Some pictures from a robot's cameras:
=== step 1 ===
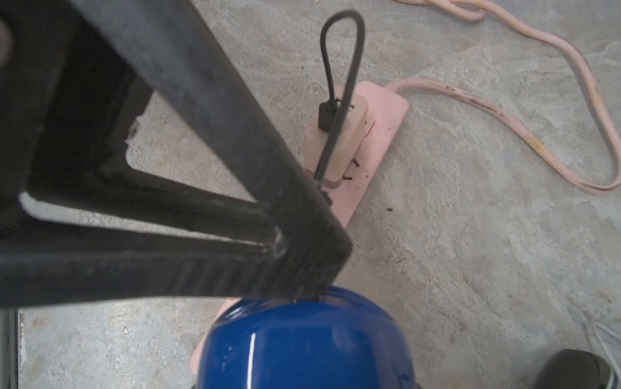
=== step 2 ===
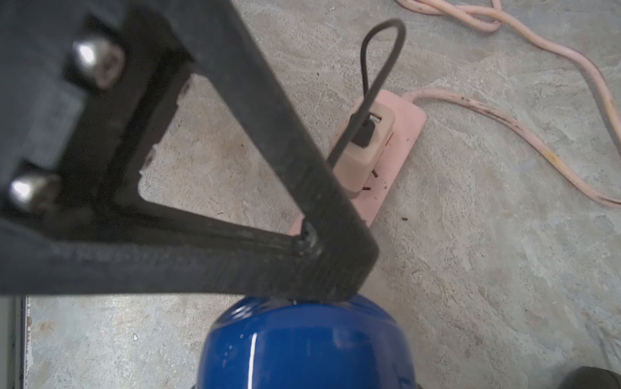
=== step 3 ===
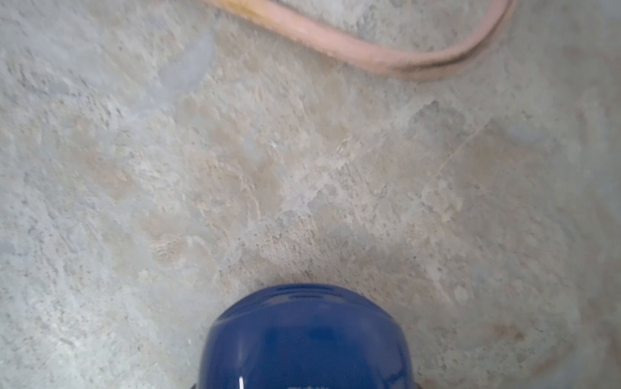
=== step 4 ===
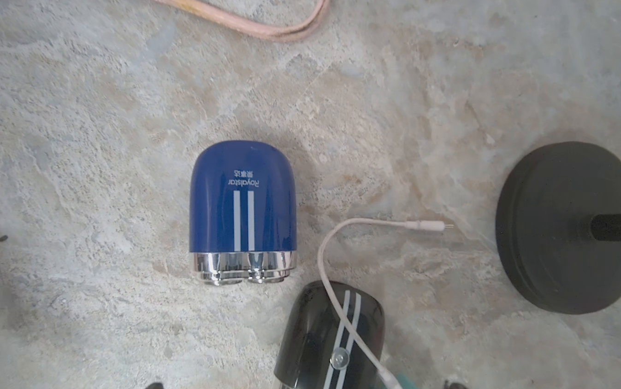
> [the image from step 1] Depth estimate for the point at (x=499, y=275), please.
Its depth is about 25.3 cm.
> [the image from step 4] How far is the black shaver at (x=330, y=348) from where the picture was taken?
Around 15.7 cm.
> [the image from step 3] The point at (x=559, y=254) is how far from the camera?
I'd say 11.3 cm.
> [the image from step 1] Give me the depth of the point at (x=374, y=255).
24.1 cm from the camera.
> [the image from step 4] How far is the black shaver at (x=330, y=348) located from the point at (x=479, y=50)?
I'd say 21.5 cm.
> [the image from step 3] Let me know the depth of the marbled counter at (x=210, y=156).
Its depth is about 9.9 cm.
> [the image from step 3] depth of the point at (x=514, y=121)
It's roughly 11.4 cm from the lens.
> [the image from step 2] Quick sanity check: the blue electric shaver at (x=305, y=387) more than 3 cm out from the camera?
yep
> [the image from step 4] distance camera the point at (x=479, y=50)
It's 23.1 cm away.
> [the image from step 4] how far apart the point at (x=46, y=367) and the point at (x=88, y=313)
Somewhere around 3.3 cm.
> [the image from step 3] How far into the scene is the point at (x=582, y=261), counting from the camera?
About 11.4 cm from the camera.
